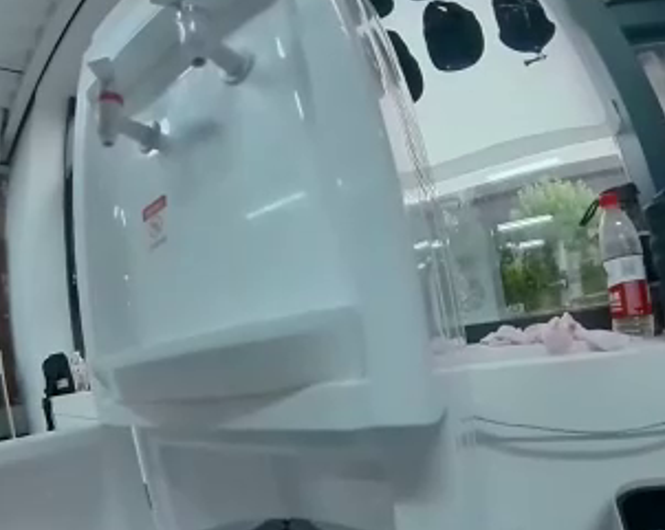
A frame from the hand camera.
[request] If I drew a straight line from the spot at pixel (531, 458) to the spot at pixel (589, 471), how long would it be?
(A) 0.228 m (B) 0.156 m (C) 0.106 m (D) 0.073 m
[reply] D
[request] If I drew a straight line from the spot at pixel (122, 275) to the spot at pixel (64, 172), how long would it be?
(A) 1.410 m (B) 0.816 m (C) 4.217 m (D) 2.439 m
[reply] D
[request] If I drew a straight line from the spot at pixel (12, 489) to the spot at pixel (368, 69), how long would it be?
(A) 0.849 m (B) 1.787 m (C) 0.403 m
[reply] C
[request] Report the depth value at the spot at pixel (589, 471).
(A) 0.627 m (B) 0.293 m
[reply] B
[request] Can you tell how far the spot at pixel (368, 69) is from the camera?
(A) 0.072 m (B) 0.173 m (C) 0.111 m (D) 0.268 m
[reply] B
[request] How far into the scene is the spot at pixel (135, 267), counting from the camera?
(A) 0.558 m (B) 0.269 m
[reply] B
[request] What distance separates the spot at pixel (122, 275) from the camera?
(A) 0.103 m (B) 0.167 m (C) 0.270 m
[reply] C
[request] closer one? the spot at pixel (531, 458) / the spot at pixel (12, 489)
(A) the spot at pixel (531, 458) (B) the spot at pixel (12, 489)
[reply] B
